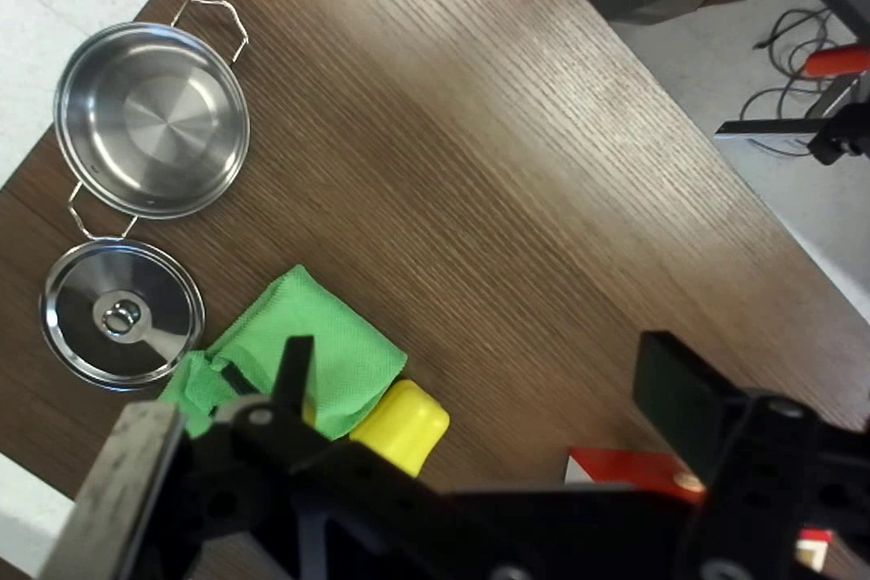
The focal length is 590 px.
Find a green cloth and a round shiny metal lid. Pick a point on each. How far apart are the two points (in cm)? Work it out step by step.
Green cloth: at (358, 361), depth ≈ 34.4 cm
Round shiny metal lid: at (122, 303), depth ≈ 36.4 cm
Gap across the image ≈ 15.0 cm
Depth gap = 36.4 − 34.4 = 2.0 cm
Distance = √(gap across the image² + depth gap²) = √(15.0² + 2.0²) = 15.1 cm
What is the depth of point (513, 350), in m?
0.389
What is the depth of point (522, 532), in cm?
8.3
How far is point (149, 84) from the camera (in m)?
0.326
